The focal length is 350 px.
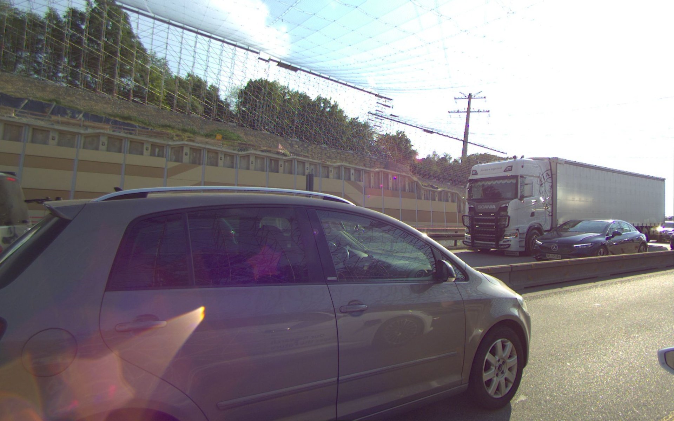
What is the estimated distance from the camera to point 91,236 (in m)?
1.45

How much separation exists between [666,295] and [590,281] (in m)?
1.43

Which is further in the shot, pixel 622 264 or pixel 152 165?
pixel 152 165

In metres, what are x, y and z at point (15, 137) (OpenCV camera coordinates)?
(-38.04, -8.60, 40.56)

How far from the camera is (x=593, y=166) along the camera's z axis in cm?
1679

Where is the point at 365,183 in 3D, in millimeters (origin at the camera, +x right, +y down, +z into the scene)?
(5137, -5713, 69010)

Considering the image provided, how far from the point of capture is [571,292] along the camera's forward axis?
271 inches

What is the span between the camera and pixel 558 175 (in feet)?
49.0

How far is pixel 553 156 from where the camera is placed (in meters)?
14.7

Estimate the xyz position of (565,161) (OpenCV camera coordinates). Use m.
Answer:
(9.88, -2.17, 15.15)

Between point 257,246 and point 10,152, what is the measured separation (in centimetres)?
5224

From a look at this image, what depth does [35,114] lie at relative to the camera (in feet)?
141

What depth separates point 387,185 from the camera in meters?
71.8

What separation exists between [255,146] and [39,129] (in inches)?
1081

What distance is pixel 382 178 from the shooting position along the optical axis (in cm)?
7205

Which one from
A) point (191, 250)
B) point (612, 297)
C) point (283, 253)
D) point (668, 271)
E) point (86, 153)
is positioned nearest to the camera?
point (191, 250)

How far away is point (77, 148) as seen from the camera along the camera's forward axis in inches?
1689

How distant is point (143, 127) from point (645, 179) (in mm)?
55002

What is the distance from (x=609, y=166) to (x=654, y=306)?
15365 millimetres

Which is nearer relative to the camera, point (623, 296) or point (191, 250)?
point (191, 250)

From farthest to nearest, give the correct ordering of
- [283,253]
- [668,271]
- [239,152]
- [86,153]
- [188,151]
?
[239,152] > [188,151] > [86,153] > [668,271] > [283,253]

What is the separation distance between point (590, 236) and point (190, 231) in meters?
11.7

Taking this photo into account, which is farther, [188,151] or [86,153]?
[188,151]
